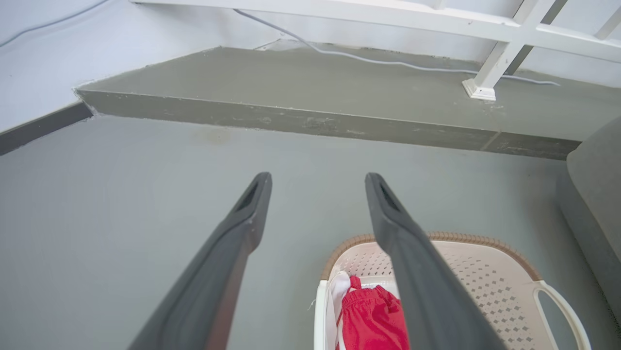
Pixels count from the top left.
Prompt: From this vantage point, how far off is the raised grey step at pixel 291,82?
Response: roughly 0.611 m

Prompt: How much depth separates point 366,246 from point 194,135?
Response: roughly 0.272 m

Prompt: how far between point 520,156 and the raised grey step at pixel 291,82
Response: roughly 0.628 m

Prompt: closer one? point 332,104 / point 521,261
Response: point 521,261

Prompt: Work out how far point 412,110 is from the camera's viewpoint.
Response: roughly 0.573 m

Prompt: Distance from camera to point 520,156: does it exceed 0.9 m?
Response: no

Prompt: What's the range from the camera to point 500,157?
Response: roughly 0.599 m

